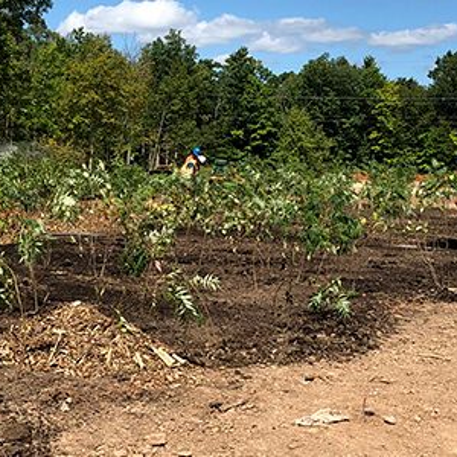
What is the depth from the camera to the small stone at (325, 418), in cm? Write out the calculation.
Edge pixels: (293, 424), (347, 415)
Physical size across the line of sight ≈ 29.2 cm
Apparent size = √((347 − 293)² + (424 − 415)²) = 55 px
Focal length ≈ 880 px
Distance = focal length × physical size / apparent size = 880 × 29.2 / 55 = 467.2 cm
